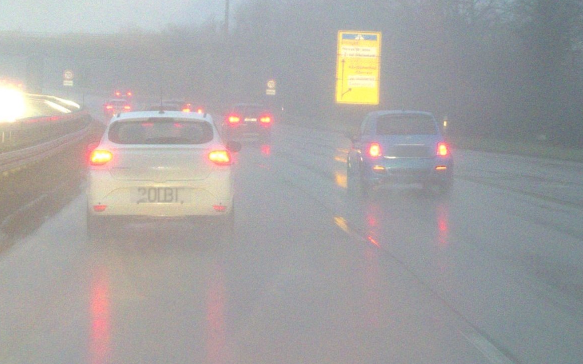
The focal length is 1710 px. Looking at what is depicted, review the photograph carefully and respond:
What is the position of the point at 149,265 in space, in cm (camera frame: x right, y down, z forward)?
(-154, 91, 1856)

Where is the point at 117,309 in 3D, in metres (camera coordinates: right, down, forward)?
(-1.89, 1.38, 18.57)

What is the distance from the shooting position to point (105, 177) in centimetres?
1861

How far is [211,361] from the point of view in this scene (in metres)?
18.5

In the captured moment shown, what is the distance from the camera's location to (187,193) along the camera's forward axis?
60.9 ft

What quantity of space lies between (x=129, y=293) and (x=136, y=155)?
1.49 metres

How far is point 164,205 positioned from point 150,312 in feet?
3.85

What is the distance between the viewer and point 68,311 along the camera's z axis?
18558 mm

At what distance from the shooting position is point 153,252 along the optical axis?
731 inches

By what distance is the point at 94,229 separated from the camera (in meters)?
18.5

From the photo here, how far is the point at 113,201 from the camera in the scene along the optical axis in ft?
60.9

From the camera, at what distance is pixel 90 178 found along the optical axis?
18557 millimetres

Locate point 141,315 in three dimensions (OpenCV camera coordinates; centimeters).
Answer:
(-163, 145, 1858)

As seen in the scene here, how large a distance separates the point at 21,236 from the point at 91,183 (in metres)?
0.95

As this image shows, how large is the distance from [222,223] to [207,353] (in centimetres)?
142

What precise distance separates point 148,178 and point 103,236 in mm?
798

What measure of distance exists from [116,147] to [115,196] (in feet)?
1.77

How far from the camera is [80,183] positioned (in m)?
18.6
